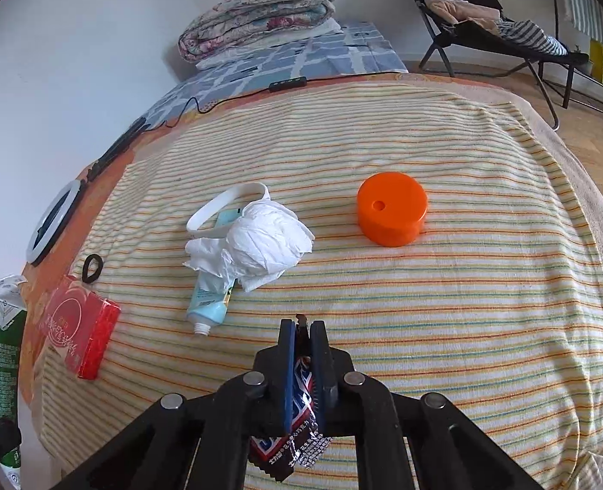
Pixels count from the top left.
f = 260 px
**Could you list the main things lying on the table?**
Orange cap, pale blue tube, crumpled white material, red box, black ring, dark wrapper.

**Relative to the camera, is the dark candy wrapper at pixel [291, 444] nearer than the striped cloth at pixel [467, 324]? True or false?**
True

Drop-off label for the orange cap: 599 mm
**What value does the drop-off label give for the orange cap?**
The drop-off label for the orange cap gives 599 mm.

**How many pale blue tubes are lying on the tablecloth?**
There is one pale blue tube on the tablecloth.

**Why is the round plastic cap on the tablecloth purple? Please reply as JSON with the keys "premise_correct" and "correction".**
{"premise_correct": false, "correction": "The round plastic cap is orange, not purple."}

